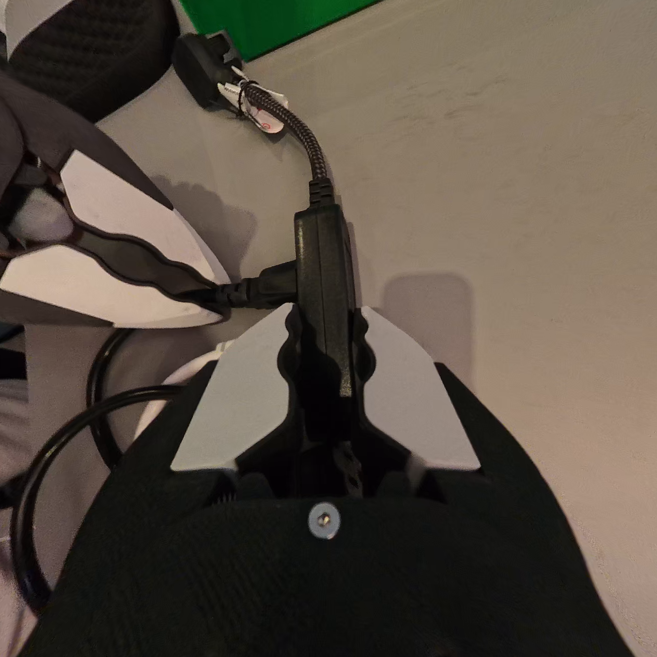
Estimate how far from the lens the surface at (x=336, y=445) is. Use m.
0.12 metres, roughly.
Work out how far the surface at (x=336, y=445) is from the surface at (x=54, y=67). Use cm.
They're about 40 centimetres apart.
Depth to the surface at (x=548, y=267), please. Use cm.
About 14 centimetres.
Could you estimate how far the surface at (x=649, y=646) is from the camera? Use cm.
Close to 11 centimetres.
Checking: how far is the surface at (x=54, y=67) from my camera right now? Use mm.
249 millimetres, roughly.
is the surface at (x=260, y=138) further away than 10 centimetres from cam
yep
